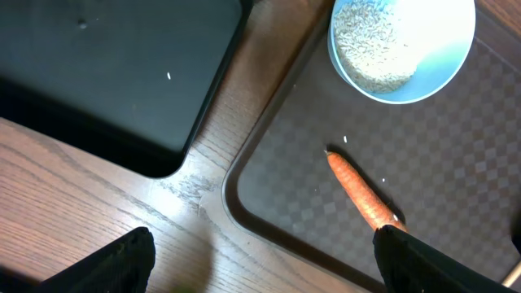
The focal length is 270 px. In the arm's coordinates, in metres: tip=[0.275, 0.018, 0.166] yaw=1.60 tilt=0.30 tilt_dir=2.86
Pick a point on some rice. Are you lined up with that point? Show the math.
Rice: pixel (373, 45)
Spot straight below the gripper: (246, 151)
Gap right in the picture ≈ 0.116 m
Gap up in the picture ≈ 0.100 m
Picture right, in the arm's axes = (cos(yaw), sin(yaw)) = (cos(1.60), sin(1.60)) = (-0.029, 1.000)
Picture up, in the arm's axes = (-sin(yaw), cos(yaw)) = (-1.000, -0.029)
Move = gap right × picture right + gap up × picture up = 0.116 × (-0.029, 1.000) + 0.100 × (-1.000, -0.029) = (-0.103, 0.113) m
Target = tip + move = (0.275, 0.018) + (-0.103, 0.113) = (0.172, 0.131) m
Distance to move = √((-0.103)² + 0.113²) = 0.153 m
Lined up (within 0.02 m)? 0.153 ≥ 0.02, so no
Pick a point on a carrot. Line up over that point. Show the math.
Carrot: pixel (378, 216)
Spot straight below the gripper: (246, 151)
Gap right in the picture ≈ 0.132 m
Gap up in the picture ≈ -0.064 m
Picture right, in the arm's axes = (cos(yaw), sin(yaw)) = (cos(1.60), sin(1.60)) = (-0.029, 1.000)
Picture up, in the arm's axes = (-sin(yaw), cos(yaw)) = (-1.000, -0.029)
Move = gap right × picture right + gap up × picture up = 0.132 × (-0.029, 1.000) + (-0.064) × (-1.000, -0.029) = (0.060, 0.134) m
Target = tip + move = (0.275, 0.018) + (0.060, 0.134) = (0.335, 0.152) m
Distance to move = √(0.060² + 0.134²) = 0.147 m
Lined up to begin with (within 0.02 m)? 0.147 ≥ 0.02, so no
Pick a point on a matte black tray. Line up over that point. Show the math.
Matte black tray: pixel (431, 147)
Spot straight below the gripper: (246, 151)
Gap right in the picture ≈ 0.197 m
Gap up in the picture ≈ 0.001 m
Picture right, in the arm's axes = (cos(yaw), sin(yaw)) = (cos(1.60), sin(1.60)) = (-0.029, 1.000)
Picture up, in the arm's axes = (-sin(yaw), cos(yaw)) = (-1.000, -0.029)
Move = gap right × picture right + gap up × picture up = 0.197 × (-0.029, 1.000) + 0.001 × (-1.000, -0.029) = (-0.007, 0.197) m
Target = tip + move = (0.275, 0.018) + (-0.007, 0.197) = (0.268, 0.215) m
Distance to move = √((-0.007)² + 0.197²) = 0.197 m
Lined up to begin with (within 0.02 m)? 0.197 ≥ 0.02, so no
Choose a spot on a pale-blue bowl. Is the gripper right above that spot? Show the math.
Pale-blue bowl: pixel (442, 19)
Spot straight below the gripper: (246, 151)
Gap right in the picture ≈ 0.172 m
Gap up in the picture ≈ 0.121 m
Picture right, in the arm's axes = (cos(yaw), sin(yaw)) = (cos(1.60), sin(1.60)) = (-0.029, 1.000)
Picture up, in the arm's axes = (-sin(yaw), cos(yaw)) = (-1.000, -0.029)
Move = gap right × picture right + gap up × picture up = 0.172 × (-0.029, 1.000) + 0.121 × (-1.000, -0.029) = (-0.126, 0.168) m
Target = tip + move = (0.275, 0.018) + (-0.126, 0.168) = (0.149, 0.186) m
Distance to move = √((-0.126)² + 0.168²) = 0.210 m
Lined up (within 0.02 m)? 0.210 ≥ 0.02, so no
